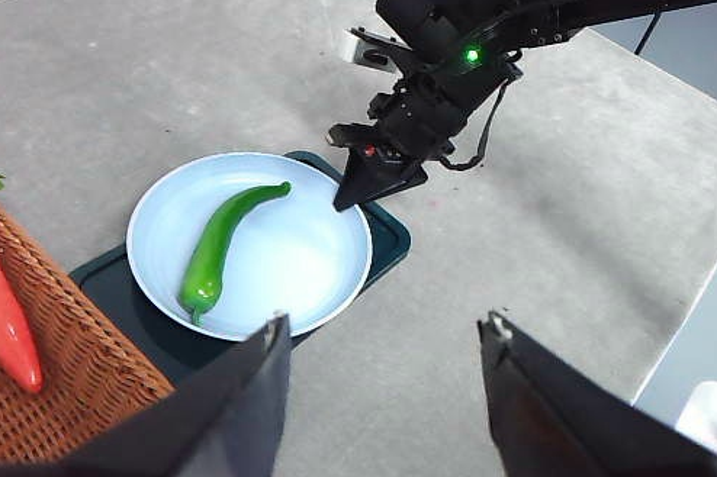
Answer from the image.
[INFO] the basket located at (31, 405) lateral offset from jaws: 244mm left.
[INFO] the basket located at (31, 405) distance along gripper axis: 261mm.
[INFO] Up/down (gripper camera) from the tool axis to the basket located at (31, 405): Down.
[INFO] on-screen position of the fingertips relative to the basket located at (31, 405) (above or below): Above.
